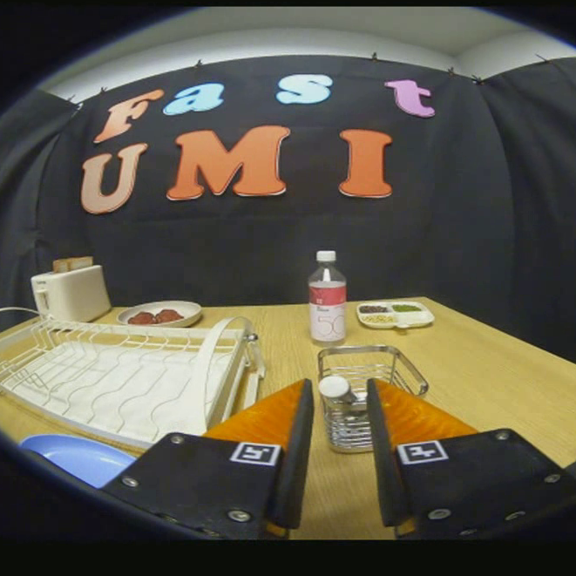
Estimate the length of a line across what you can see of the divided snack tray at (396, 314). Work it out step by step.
Real size ≈ 15.8 cm
Edges: (356, 315), (433, 315)
Apparent size = 433 − 356 = 77 px
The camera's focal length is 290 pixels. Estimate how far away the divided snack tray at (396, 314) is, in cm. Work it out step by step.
Depth = focal length × real size ÷ apparent size = 290 × 15.8 ÷ 77 = 59.5 cm
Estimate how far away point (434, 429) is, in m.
0.088
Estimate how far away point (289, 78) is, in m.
0.633
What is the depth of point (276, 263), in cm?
72.8
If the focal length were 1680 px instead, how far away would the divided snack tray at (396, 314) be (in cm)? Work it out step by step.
Depth = focal length × real size ÷ apparent size = 1680 × 15.8 ÷ 77 = 344.7 cm
